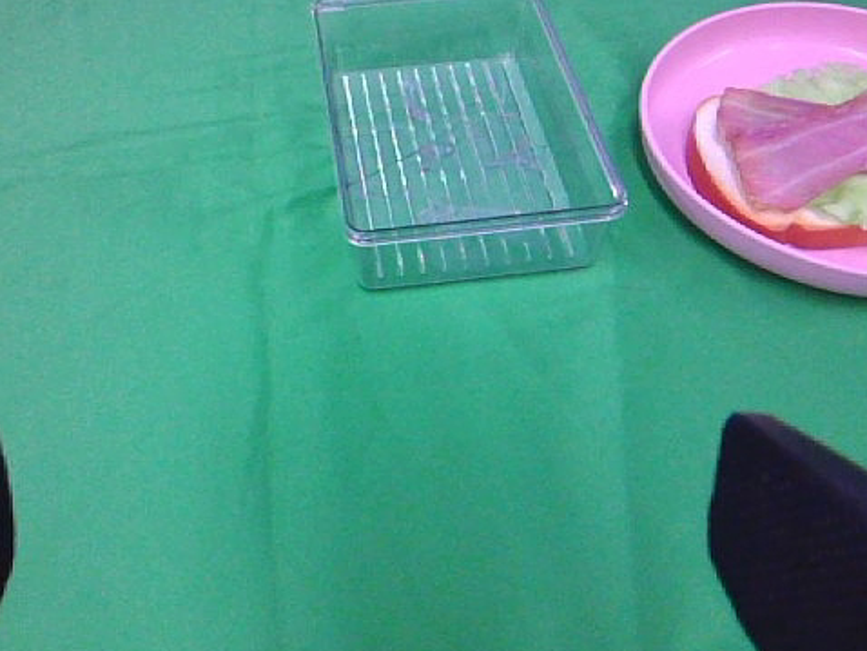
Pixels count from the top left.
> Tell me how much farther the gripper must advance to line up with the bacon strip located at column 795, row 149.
about 0.343 m
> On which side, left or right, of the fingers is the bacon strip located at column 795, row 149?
right
